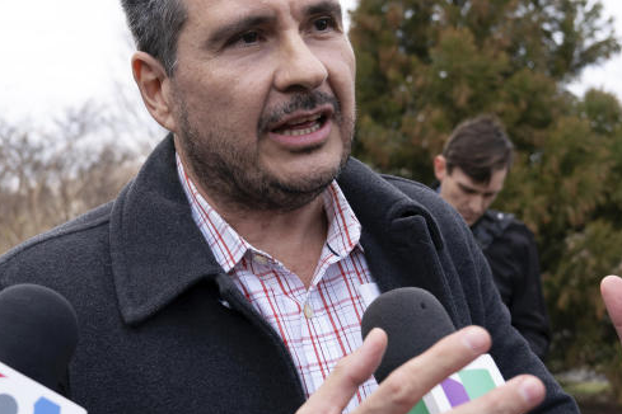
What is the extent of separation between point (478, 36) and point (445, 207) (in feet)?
25.2

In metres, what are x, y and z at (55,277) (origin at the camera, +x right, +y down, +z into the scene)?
(-0.51, 0.14, 1.83)

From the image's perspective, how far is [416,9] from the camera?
981 cm

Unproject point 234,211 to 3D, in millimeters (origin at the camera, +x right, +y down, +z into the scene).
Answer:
(-171, 10, 2055)

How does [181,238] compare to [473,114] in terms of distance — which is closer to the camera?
[181,238]

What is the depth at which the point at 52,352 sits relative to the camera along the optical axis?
1.33 meters

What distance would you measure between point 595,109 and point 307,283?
25.5ft

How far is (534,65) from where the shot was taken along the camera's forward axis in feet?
31.5

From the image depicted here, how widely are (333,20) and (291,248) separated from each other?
53cm

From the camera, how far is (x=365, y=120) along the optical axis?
932cm

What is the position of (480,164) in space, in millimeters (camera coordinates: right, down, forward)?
(840, -211, 4544)

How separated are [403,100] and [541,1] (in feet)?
6.57

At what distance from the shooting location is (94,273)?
1848mm

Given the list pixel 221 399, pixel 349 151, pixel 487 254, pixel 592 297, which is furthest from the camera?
pixel 592 297

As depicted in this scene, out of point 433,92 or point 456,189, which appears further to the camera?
point 433,92

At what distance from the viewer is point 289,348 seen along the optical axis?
188 cm

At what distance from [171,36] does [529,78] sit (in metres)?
7.52

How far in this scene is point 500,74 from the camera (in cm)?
931

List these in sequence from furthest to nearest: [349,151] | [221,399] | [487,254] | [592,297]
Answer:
[592,297] → [487,254] → [349,151] → [221,399]

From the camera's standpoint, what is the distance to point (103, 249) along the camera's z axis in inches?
75.7

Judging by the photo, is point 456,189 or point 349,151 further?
point 456,189

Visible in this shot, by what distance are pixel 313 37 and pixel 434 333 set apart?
2.90 ft

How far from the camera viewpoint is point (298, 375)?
1758 mm
